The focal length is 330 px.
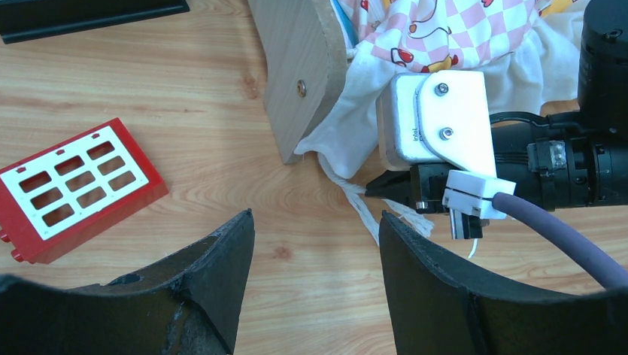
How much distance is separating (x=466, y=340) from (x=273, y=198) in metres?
0.247

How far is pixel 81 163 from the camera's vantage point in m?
0.235

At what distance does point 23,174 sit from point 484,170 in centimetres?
28.1

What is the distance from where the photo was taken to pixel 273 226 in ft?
0.955

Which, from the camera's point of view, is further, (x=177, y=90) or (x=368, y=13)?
(x=177, y=90)

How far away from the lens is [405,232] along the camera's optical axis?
4.51 inches

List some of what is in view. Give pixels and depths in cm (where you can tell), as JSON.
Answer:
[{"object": "cord", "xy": [356, 204]}, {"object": "white grid", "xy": [71, 186], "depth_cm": 22.7}]

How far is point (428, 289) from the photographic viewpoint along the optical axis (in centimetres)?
8.3

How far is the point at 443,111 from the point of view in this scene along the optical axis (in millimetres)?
138

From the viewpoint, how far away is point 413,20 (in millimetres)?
227

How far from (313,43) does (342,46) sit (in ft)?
0.078

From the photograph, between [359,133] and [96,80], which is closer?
[359,133]

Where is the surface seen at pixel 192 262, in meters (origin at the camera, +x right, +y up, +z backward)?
(-0.032, -0.023, -0.087)

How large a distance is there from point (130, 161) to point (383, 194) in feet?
0.652

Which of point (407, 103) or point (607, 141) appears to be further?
point (607, 141)

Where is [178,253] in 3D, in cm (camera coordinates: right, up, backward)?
(-4.0, -2.2, -9.6)

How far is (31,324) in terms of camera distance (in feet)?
0.121

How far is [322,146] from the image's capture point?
0.834 ft
